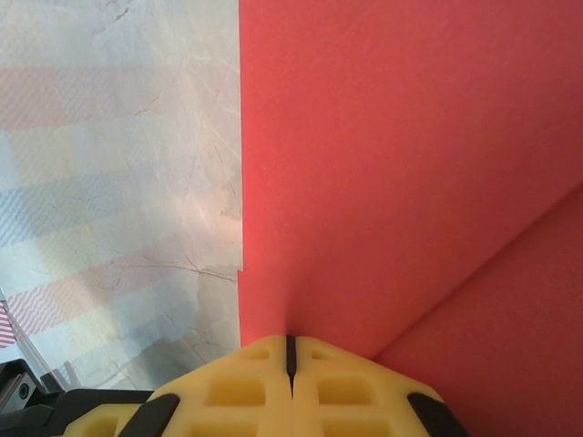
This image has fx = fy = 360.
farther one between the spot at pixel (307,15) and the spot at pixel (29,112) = the spot at pixel (29,112)
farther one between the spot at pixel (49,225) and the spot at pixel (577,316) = the spot at pixel (49,225)
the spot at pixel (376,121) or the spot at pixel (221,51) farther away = the spot at pixel (221,51)
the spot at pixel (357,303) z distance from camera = 2.9 inches
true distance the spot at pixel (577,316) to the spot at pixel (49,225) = 10.5 inches
